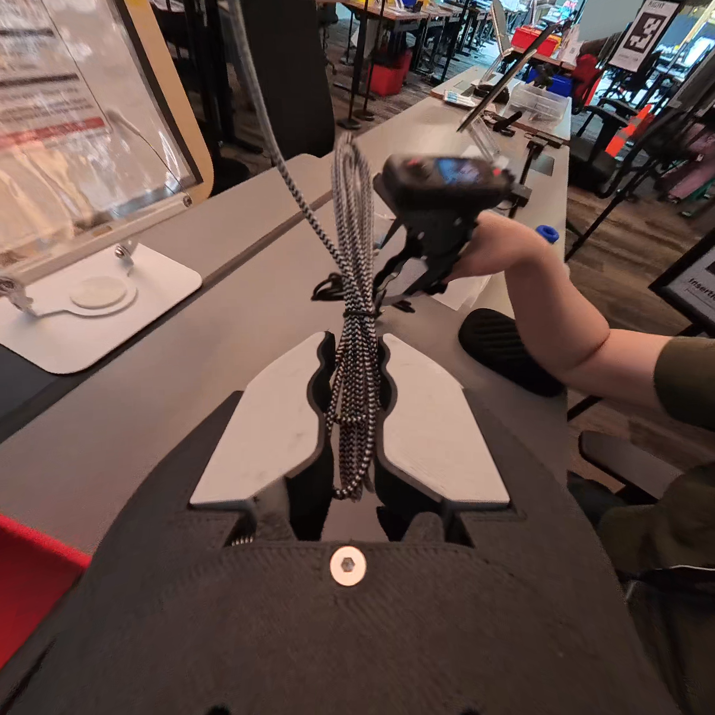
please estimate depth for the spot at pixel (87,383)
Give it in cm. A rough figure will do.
I'd estimate 35 cm.
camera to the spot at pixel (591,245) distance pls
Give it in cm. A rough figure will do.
About 243 cm from the camera.
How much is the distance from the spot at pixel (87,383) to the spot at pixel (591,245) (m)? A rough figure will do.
About 3.18 m.
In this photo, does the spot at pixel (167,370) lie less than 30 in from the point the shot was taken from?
yes
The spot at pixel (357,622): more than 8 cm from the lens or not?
no
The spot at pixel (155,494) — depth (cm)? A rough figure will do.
About 6 cm from the camera.
